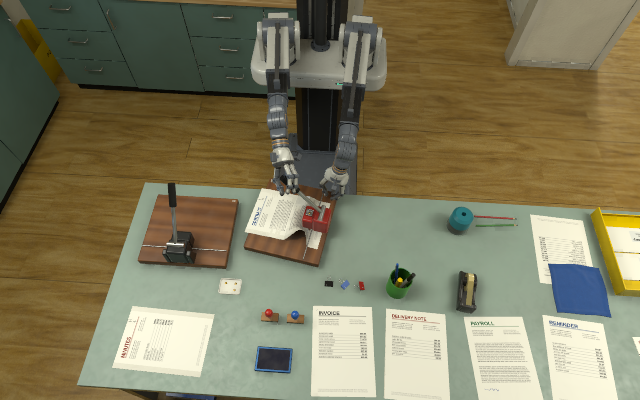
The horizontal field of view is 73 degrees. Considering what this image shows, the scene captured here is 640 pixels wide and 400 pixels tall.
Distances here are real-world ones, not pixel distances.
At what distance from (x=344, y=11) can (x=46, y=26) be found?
2.091m

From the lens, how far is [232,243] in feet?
5.499

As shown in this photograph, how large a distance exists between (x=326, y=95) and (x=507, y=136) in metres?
1.567

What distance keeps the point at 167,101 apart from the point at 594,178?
3.086 metres

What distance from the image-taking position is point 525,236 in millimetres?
1709

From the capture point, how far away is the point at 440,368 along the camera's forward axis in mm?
1440

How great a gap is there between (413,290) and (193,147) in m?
2.015

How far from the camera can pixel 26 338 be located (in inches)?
91.07

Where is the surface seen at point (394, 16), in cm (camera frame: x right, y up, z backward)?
(66.2, 163.2, -383.3)

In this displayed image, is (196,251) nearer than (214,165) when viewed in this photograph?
Yes

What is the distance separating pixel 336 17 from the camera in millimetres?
1886

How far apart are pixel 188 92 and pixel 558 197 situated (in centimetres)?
272.4

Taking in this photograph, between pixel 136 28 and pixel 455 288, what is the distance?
8.117 feet

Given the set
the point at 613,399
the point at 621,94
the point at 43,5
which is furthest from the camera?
the point at 621,94

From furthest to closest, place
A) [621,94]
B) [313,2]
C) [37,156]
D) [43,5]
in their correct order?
[621,94] → [37,156] → [43,5] → [313,2]

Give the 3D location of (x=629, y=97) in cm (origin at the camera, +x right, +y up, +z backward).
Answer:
(239.4, 79.3, -333.4)

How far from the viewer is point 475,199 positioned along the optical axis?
2.819 metres

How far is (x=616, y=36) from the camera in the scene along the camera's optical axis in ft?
10.570

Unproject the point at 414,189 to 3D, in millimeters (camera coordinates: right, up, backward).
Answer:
(626, 70, -2855)

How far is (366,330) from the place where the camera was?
4.932ft

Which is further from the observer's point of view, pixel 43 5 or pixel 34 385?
pixel 43 5

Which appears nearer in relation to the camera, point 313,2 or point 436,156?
point 313,2

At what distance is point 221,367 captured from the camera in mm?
1434
